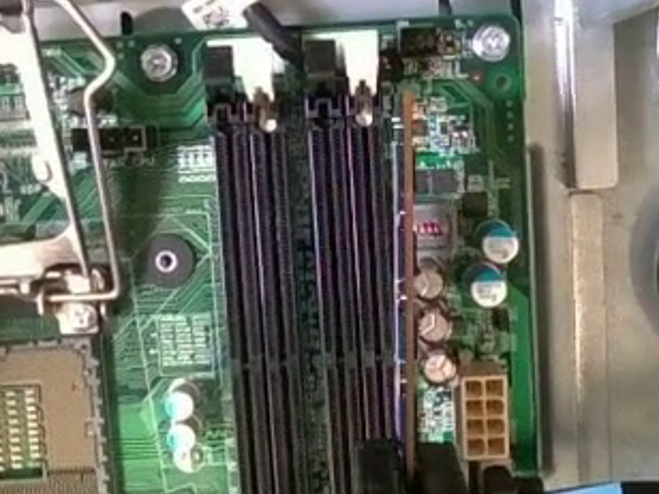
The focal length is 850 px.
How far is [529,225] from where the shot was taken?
18.8 cm

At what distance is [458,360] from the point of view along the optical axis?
0.185m

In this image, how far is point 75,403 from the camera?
192mm

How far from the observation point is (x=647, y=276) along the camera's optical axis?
0.202 m

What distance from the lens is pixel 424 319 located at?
17.8 cm

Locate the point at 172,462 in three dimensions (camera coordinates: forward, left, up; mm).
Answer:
(196, 36, -49)

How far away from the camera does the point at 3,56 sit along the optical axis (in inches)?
6.33

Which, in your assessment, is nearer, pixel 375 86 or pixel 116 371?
pixel 375 86

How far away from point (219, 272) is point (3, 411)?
0.058 metres

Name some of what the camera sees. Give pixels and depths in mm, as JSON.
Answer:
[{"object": "motherboard", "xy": [165, 326], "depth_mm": 191}]

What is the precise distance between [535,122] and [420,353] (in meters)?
0.059

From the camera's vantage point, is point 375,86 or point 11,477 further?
point 11,477

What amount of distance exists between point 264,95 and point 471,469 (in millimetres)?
91

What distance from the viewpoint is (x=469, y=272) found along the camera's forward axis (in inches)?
7.23

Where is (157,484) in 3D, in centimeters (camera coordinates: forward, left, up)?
(19.7, 3.9, -5.4)

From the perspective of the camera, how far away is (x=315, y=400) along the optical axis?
0.188 metres
